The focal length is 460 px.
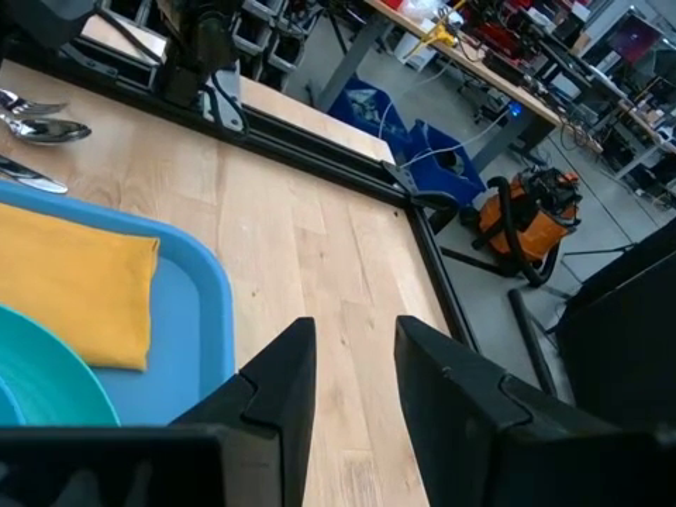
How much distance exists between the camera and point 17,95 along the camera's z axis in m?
0.41

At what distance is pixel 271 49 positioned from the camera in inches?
80.81

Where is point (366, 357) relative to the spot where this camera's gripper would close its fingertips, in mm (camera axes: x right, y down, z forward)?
(25, 85, 347)

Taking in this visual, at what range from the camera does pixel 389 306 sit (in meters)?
0.53

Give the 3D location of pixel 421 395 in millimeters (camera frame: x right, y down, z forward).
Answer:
(16, 27, 86)

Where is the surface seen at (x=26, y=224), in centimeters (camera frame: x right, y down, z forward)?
(-23.5, -2.2, 32.5)

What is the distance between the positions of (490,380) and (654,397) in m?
2.34

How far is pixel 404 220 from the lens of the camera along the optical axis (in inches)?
26.57

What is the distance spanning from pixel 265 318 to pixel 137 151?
222mm

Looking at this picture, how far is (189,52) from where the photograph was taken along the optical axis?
0.47 m

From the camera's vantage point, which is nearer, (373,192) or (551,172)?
(373,192)

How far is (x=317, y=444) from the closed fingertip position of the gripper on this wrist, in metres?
0.29

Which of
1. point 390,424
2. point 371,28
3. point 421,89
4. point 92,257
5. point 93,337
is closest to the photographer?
point 93,337

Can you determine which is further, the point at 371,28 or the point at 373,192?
the point at 371,28

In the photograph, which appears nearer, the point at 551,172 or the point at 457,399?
the point at 457,399

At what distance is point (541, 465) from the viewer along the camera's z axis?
51 mm

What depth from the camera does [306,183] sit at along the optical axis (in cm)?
59.2

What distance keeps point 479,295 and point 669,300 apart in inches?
32.41

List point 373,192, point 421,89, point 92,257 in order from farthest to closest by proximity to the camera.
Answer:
point 421,89 → point 373,192 → point 92,257

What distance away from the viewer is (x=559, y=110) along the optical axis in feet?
9.25

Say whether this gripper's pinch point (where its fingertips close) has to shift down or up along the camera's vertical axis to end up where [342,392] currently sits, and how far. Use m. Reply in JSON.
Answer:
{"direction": "down", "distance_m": 0.106}

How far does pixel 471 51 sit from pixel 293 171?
2115 mm

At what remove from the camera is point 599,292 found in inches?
105.35

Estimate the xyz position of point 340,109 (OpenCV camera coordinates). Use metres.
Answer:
(0.008, -0.843, 2.654)

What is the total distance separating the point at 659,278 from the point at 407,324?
266.2cm

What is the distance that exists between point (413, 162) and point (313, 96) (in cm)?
74.0

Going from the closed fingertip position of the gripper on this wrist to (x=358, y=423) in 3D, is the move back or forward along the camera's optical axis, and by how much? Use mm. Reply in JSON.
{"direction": "forward", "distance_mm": 289}
